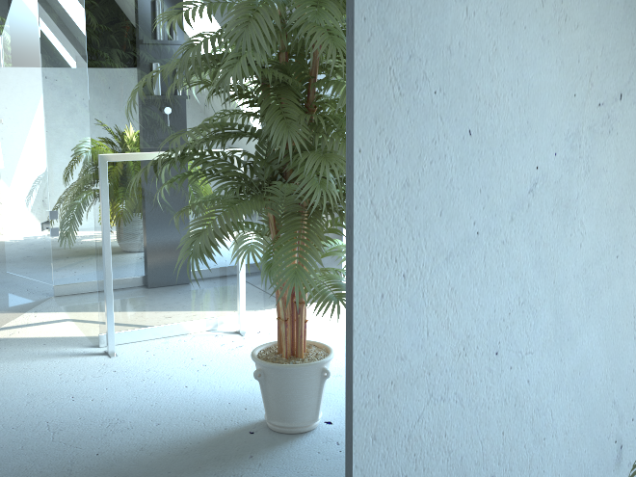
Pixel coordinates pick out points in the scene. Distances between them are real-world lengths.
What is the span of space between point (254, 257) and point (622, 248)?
3.24 feet

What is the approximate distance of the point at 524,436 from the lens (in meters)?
2.04

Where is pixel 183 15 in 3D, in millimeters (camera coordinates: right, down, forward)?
(-235, -391, 1514)

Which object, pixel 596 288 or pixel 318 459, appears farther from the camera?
pixel 596 288

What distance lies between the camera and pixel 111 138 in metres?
1.49

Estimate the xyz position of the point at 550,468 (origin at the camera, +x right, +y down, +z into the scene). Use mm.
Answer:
(579, 574, 2106)

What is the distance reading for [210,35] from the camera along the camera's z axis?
1542 mm

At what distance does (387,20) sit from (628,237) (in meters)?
0.88

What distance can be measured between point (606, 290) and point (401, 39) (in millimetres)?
863

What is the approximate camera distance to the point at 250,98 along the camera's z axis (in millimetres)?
1596

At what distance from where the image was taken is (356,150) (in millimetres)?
1699

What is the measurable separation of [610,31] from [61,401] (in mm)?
1437

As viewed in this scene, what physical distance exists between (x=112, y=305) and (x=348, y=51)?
656 mm

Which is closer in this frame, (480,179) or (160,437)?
(160,437)

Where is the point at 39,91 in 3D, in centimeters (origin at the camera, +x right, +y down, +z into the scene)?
(-45, -24, 143)

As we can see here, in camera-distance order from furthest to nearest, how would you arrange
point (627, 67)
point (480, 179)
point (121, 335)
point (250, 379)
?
1. point (627, 67)
2. point (480, 179)
3. point (250, 379)
4. point (121, 335)

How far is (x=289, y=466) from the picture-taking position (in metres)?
1.77

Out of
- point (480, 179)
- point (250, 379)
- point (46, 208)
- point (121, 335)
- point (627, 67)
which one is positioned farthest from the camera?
point (627, 67)

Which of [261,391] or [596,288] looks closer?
[261,391]

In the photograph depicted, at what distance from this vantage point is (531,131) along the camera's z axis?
6.23ft

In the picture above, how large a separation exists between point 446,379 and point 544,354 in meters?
0.29

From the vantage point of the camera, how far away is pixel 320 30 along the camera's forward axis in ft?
5.37

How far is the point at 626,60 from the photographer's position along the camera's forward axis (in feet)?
6.56
